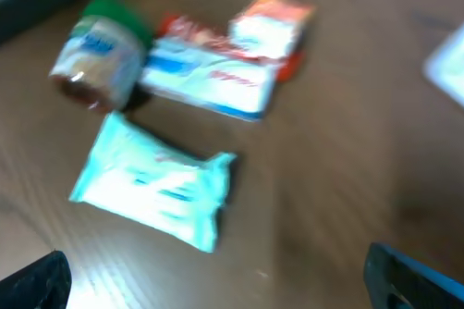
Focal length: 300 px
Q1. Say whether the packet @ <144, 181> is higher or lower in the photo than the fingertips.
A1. Higher

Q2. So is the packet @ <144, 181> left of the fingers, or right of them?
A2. Left

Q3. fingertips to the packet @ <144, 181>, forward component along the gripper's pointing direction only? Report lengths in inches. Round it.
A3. Roughly 6 inches

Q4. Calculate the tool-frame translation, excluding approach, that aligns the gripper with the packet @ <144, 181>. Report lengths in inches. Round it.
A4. 2 inches to the left, then 2 inches down

